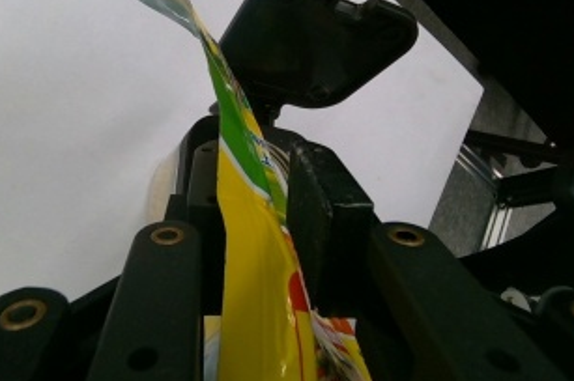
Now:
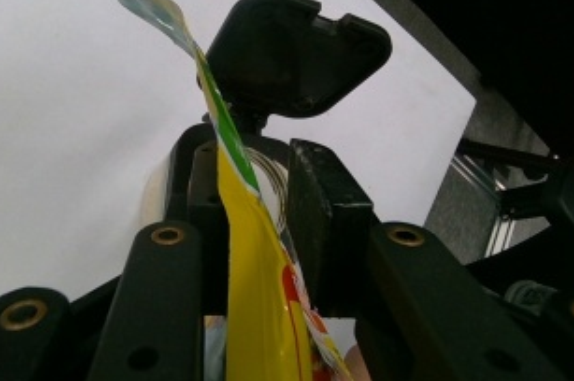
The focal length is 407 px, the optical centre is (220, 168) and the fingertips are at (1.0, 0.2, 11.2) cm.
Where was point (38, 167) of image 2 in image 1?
[39, 162]
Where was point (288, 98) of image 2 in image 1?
[303, 87]
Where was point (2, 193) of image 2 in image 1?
[2, 189]
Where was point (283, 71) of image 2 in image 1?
[296, 60]
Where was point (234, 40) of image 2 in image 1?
[250, 25]
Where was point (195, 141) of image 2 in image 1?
[208, 131]
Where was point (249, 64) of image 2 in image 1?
[264, 52]
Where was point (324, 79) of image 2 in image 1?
[342, 67]
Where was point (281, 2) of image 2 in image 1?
out of view
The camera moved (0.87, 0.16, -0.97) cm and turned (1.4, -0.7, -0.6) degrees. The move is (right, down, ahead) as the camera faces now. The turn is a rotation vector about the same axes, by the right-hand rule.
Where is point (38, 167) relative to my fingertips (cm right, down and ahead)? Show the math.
Same point in image 1: (39, 162)
Lens distortion: small
Without the rotation = (39, 162) rotated by (-1.4, 0.7, 0.6) degrees = (45, 170)
Disparity in x = 45 - 38 = 7 px, too small to triangulate
Estimated depth ~ 25.6 cm
Right of the camera = (x - centre x) * depth / focal length = (38 - 220) * 25.6 / 407 = -11.4 cm
Down from the camera = (y - centre y) * depth / focal length = (167 - 168) * 25.6 / 407 = -0.1 cm
From the fingertips = (right, down, depth) - fingertips = (-11.4, -0.1, 25.6) - (1.0, 0.2, 11.2) = (-12.4, -0.3, 14.4) cm
Between the fingers? no
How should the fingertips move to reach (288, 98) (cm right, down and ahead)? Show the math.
Same point in image 1: (303, 87)
Lens distortion: small
Without the rotation = (303, 87) rotated by (-1.4, 0.7, 0.6) degrees = (309, 98)
Disparity in x = 309 - 288 = 21 px
Pixels from centre = 309 - 220 = 89 px
Depth = (focal length * move right - pixels from centre * move ahead) / disparity = (407 * 0.87 - 89 * (-0.97)) / 21 = (354.09 - (-86.33)) / 21 = 440.42 / 21 = 21.0 cm
Right of the camera = (x - centre x) * depth / focal length = (288 - 220) * 21.0 / 407 = 3.5 cm
Down from the camera = (y - centre y) * depth / focal length = (98 - 168) * 21.0 / 407 = -3.6 cm
From the fingertips = (right, down, depth) - fingertips = (3.5, -3.6, 21.0) - (1.0, 0.2, 11.2) = (2.5, -3.8, 9.8) cm
Between the fingers? no
